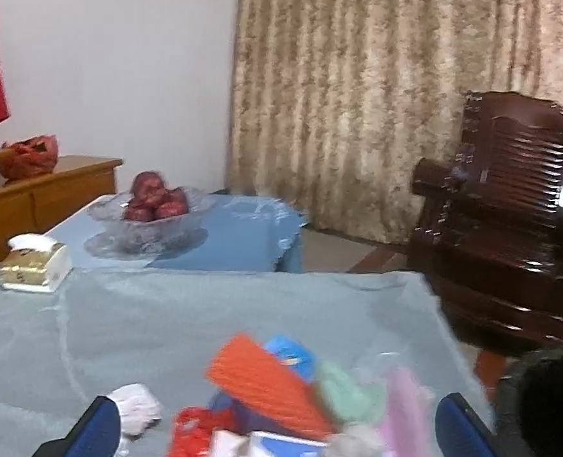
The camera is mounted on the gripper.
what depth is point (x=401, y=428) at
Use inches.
I'd say 11.3 inches.
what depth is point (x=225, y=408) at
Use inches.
I'd say 11.8 inches.
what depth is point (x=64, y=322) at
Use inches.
I'd say 19.1 inches.
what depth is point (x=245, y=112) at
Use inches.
I'd say 102.3 inches.
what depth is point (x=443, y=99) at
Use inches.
I'd say 75.1 inches.
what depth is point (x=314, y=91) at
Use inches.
I'd say 91.0 inches.
